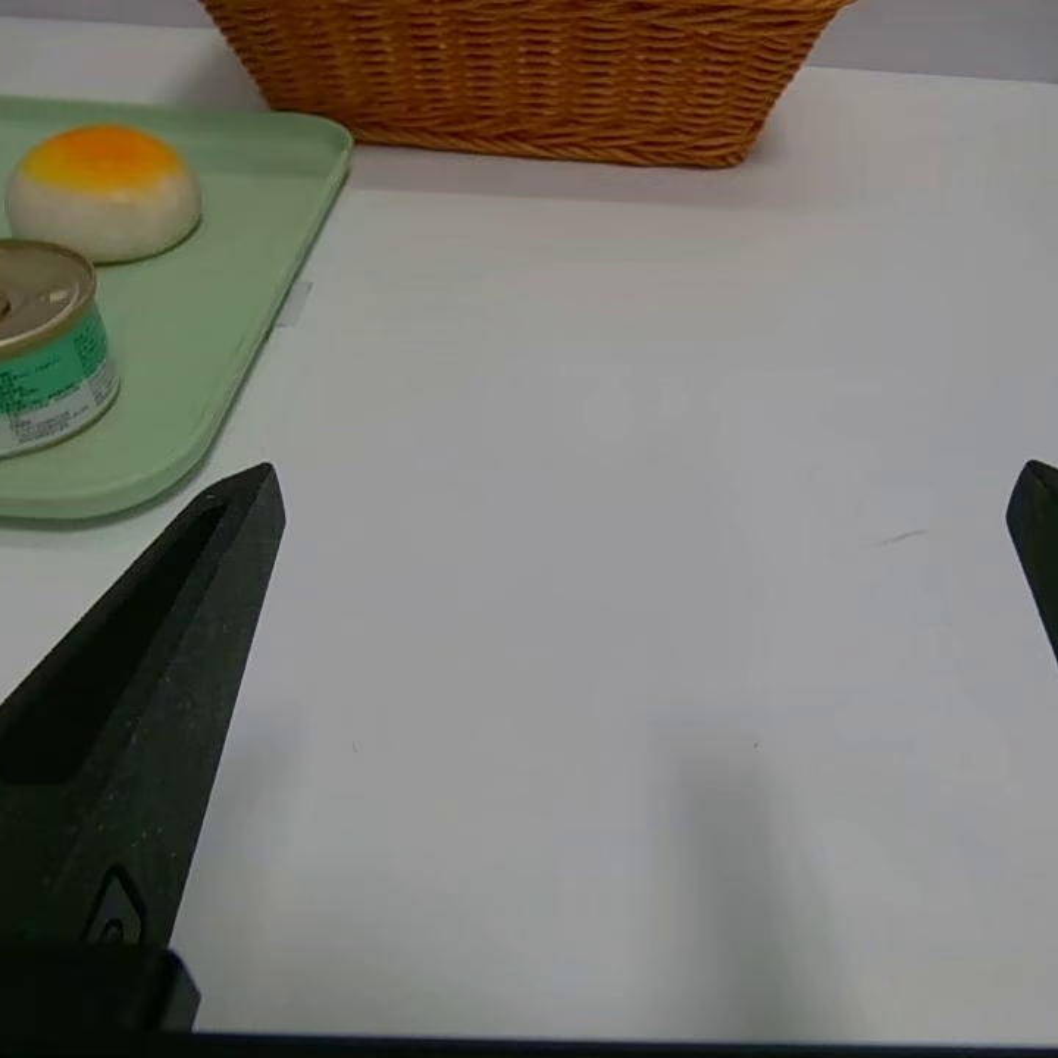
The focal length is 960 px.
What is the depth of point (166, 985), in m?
0.063
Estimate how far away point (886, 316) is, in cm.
35.4
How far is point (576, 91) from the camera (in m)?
0.412
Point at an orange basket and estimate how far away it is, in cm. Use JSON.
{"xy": [634, 83], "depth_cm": 40.5}
